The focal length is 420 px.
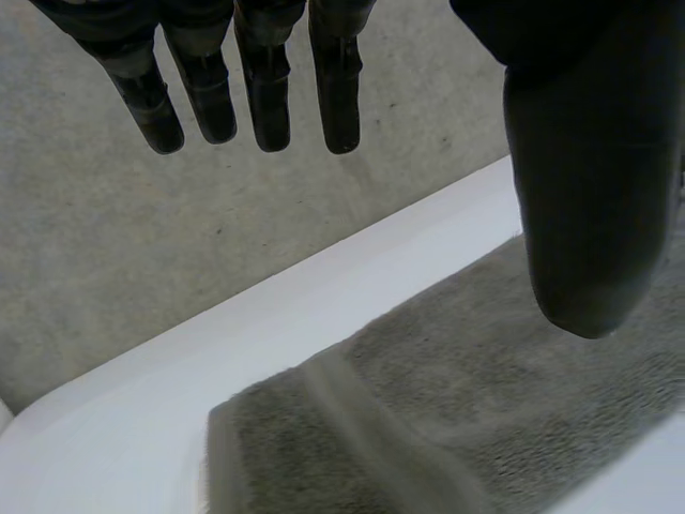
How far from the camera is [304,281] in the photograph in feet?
1.91

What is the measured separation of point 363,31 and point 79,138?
17.58 inches

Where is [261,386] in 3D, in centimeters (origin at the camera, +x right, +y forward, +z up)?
(-6.9, 35.2, -10.5)

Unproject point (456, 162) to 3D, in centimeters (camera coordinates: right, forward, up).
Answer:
(20.5, 76.3, 17.9)

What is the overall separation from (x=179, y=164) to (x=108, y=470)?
1.361 feet

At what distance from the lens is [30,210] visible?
549mm

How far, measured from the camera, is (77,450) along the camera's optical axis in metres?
0.37

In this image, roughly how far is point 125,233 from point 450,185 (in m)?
0.53

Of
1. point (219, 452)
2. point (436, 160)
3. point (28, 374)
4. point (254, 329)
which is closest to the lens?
point (219, 452)

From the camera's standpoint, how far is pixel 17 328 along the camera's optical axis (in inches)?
22.25

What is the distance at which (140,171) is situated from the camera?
1.923ft

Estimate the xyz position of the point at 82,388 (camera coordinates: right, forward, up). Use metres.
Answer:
(-0.337, 0.538, -0.165)

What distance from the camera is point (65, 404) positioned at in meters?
0.51

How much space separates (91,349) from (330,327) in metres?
0.40

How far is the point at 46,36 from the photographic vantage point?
1.719ft

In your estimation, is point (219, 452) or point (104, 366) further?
point (104, 366)

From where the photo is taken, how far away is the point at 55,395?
1.846 ft

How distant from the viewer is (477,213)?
0.57m

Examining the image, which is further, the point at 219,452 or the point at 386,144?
the point at 386,144

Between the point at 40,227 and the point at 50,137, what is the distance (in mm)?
119

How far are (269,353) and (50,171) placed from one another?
403 mm

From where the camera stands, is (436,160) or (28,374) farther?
(436,160)

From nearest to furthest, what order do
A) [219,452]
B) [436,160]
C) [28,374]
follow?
[219,452]
[28,374]
[436,160]
